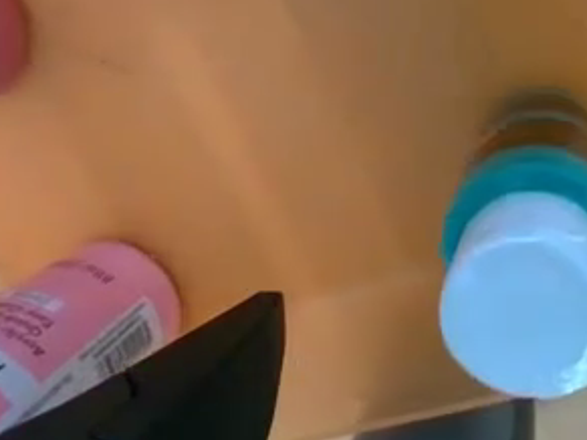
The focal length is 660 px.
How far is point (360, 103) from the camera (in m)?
0.194
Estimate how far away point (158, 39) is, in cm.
20.1
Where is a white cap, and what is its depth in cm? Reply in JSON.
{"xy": [531, 295], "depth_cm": 9.3}
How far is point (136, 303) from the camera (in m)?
0.210
